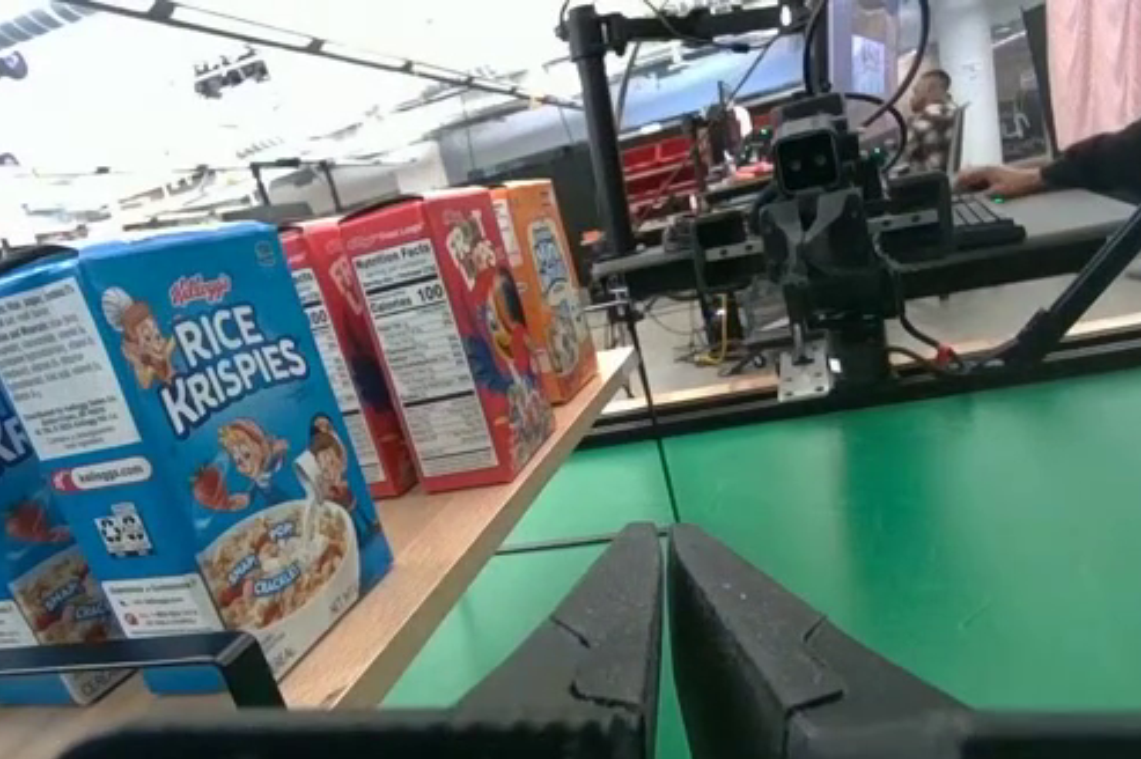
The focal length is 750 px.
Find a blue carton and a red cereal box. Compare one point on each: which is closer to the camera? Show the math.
Blue carton: pixel (158, 359), depth ≈ 18.4 cm
Red cereal box: pixel (427, 251), depth ≈ 28.9 cm
Compare the depths: 18.4 < 28.9
Answer: blue carton
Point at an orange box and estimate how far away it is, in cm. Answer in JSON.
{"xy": [565, 359], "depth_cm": 43.1}
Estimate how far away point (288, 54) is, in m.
4.647
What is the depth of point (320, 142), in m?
4.888
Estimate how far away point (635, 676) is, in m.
0.063
